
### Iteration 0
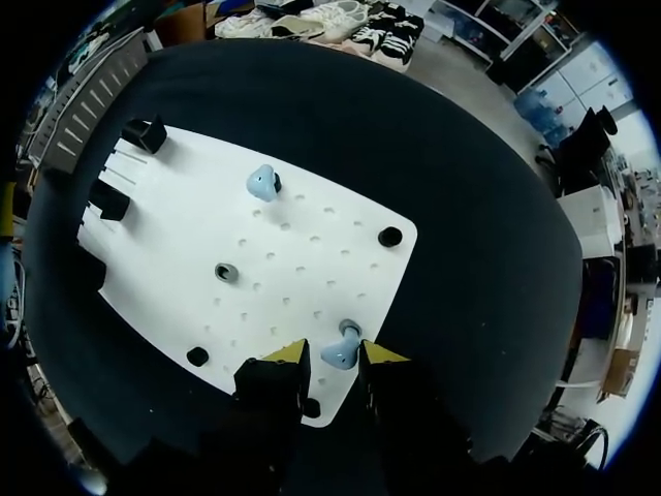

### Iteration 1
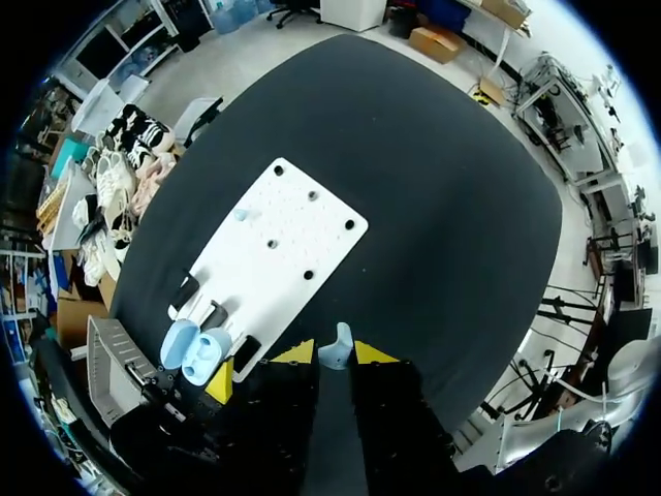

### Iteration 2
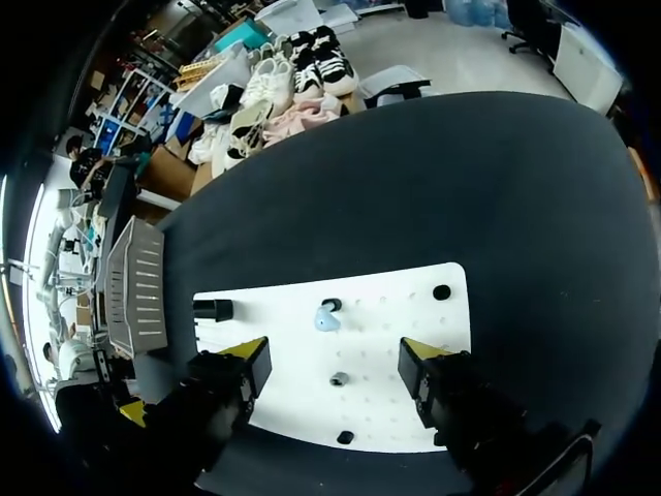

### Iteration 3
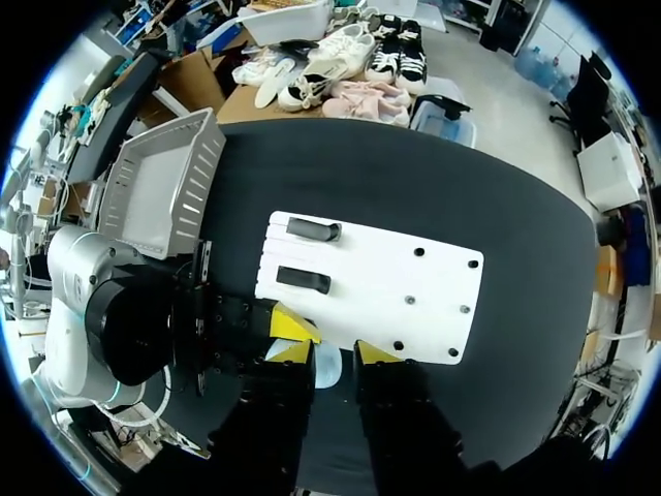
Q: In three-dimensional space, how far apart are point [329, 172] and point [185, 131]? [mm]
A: 300 millimetres
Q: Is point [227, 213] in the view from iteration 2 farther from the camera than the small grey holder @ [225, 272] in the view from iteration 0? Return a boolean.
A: true
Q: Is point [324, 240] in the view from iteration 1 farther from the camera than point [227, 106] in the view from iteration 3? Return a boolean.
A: false
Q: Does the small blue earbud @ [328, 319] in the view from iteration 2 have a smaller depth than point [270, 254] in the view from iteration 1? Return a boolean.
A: true
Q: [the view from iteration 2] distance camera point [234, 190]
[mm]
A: 250 millimetres
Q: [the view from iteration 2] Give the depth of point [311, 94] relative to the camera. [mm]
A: 510 millimetres
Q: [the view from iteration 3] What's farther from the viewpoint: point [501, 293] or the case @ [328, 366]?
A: point [501, 293]
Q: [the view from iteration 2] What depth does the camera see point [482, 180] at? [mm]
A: 142 millimetres
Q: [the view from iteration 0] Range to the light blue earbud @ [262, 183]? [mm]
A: 96 millimetres
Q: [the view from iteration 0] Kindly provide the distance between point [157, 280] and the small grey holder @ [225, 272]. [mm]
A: 59 millimetres
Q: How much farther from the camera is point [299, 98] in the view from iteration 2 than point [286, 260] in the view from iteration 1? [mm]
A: 251 millimetres
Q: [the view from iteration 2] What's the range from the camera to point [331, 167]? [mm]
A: 197 millimetres
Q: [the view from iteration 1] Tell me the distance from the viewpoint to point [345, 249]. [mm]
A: 272 millimetres
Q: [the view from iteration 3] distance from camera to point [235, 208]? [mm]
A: 305 millimetres
